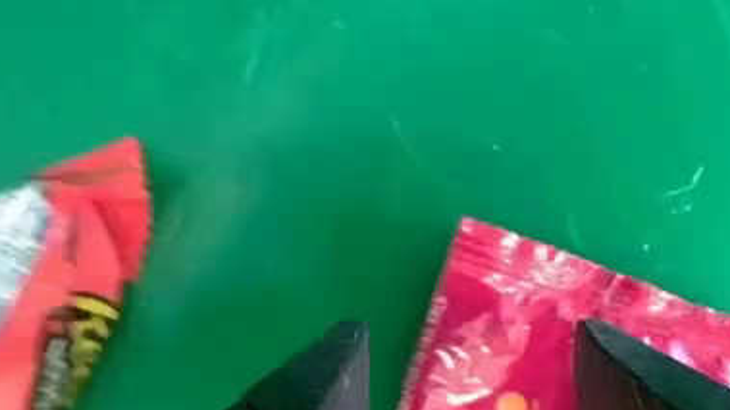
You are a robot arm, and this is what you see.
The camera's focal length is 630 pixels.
Q: delta depth the surface at (372, 179) vs the surface at (289, 395)?
A: 0.045 m
Q: What's the z-distance of the surface at (640, 0) from the camera?
A: 0.127 m
Q: What's the distance to the surface at (451, 324) from the camera position?
A: 0.111 m
Q: Looking at this photo, what's the depth of the surface at (378, 283)?
A: 0.120 m
Q: Distance of the surface at (663, 245) from the lens?
A: 0.126 m
Q: Judging from the image, how far is the surface at (378, 283) from the surface at (289, 395)?
A: 0.047 m
Q: Say the depth of the surface at (492, 74).
A: 0.124 m
